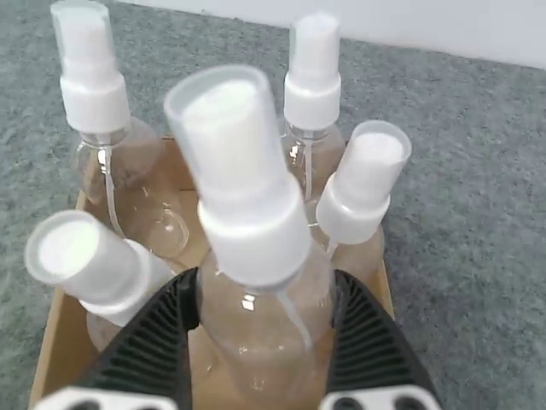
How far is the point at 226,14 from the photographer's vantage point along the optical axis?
432 mm

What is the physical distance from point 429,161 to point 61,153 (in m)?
0.279

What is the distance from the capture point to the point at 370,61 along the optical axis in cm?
38.1

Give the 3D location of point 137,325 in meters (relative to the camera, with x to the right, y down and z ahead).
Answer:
(-0.032, 0.030, 0.094)

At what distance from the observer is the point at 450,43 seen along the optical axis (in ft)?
1.401

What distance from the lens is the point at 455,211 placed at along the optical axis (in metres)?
0.284

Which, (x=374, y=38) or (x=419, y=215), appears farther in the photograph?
(x=374, y=38)

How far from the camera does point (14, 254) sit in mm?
249

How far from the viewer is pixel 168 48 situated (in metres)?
0.386

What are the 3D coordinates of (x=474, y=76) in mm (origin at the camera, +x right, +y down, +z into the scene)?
(191, -118, 363)

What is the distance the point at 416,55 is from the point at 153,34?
265mm

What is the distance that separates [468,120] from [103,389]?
0.341m

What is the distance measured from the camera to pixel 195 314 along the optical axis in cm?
11.7

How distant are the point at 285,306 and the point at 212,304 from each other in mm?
21

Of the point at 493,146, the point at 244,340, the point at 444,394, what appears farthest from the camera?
the point at 493,146

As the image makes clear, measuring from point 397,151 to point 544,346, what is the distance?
190 millimetres

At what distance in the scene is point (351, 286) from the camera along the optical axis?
0.116m

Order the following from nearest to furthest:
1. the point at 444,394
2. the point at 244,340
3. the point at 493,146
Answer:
the point at 244,340 < the point at 444,394 < the point at 493,146

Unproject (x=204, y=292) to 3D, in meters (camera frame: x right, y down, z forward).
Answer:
(-0.019, 0.026, 0.113)

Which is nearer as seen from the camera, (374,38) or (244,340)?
(244,340)

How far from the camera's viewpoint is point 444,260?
10.43 inches

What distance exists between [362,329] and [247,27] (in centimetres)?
38.2

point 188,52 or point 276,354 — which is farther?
point 188,52
